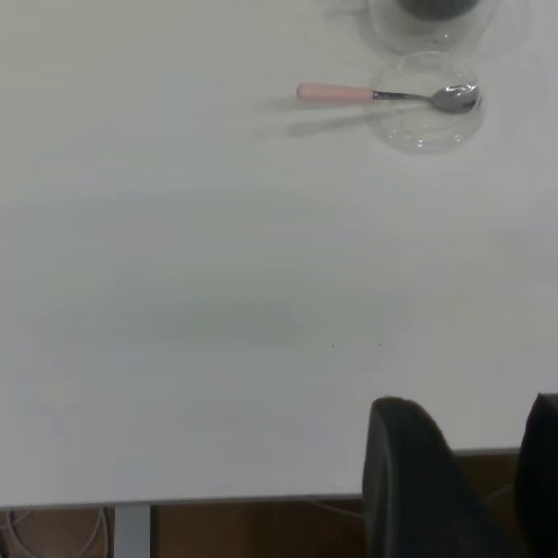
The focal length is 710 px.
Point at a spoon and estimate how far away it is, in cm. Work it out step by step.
Pixel: (457, 99)
Opposite edges: (299, 98), (478, 98)
Size in pixels = 478 - 299 = 179 px
True size: about 13.7 cm
Depth = focal length * true size / size in pixels = 710 * 13.7 / 179 = 54.3 cm
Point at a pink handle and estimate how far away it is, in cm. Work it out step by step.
Pixel: (309, 92)
Opposite edges: (296, 92), (372, 94)
Size in pixels = sqrt((372 - 296)^2 + (94 - 92)^2) = 76 px
True size: about 5.9 cm
Depth = focal length * true size / size in pixels = 710 * 5.9 / 76 = 55.1 cm
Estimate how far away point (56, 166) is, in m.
0.568
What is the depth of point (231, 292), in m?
0.510
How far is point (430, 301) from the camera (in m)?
0.495
